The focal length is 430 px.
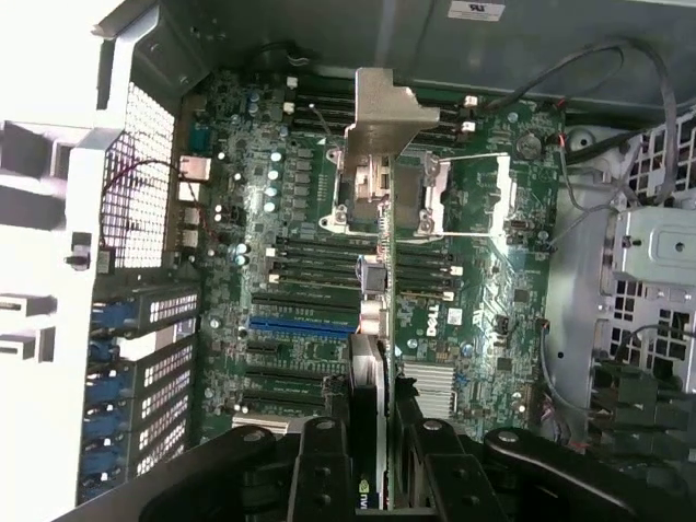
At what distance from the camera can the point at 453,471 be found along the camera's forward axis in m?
0.085

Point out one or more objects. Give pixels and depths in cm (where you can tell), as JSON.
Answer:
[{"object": "gpu", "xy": [370, 326]}, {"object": "CPU socket", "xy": [408, 194], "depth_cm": 35.5}]

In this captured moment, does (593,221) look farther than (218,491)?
Yes

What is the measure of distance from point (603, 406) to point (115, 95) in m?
0.370

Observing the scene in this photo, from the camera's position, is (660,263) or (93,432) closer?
(93,432)

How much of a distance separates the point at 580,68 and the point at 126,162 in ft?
1.014

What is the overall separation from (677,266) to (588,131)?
0.486ft

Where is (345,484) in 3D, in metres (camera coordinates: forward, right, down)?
(0.079, 0.000, 0.041)

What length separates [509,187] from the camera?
305 millimetres

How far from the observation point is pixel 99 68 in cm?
22.5

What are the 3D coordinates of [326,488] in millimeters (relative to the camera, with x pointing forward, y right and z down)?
(77, -4, 41)

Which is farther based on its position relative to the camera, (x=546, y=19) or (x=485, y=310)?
(x=485, y=310)

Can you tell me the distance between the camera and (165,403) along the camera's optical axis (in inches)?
11.86

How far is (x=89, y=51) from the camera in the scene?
376mm

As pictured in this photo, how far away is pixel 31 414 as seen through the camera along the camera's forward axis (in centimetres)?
37.1

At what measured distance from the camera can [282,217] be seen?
357mm

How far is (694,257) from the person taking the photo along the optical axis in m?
0.280

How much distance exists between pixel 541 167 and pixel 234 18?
0.260 m
